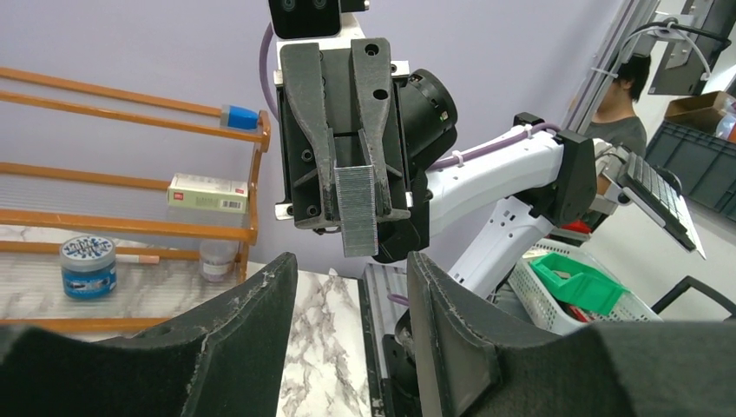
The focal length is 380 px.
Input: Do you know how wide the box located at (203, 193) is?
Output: 5.2 centimetres.
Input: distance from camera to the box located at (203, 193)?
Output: 56.0 centimetres.
